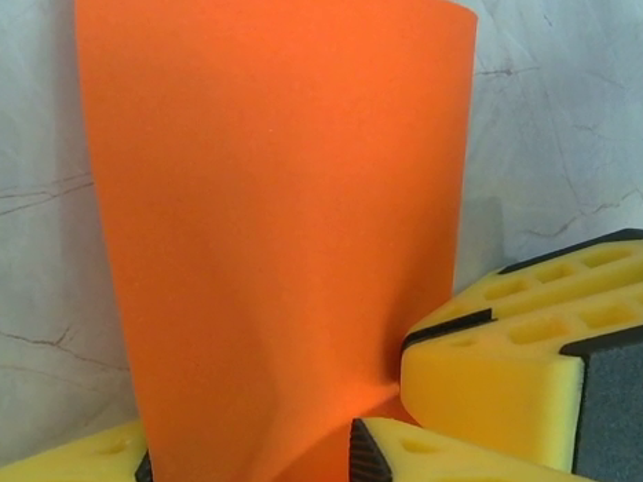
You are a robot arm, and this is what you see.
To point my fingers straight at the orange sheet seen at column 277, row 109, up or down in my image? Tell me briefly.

Up, toward the orange sheet seen at column 277, row 109.

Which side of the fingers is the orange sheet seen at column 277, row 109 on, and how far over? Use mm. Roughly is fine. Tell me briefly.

3 millimeters to the right, roughly.

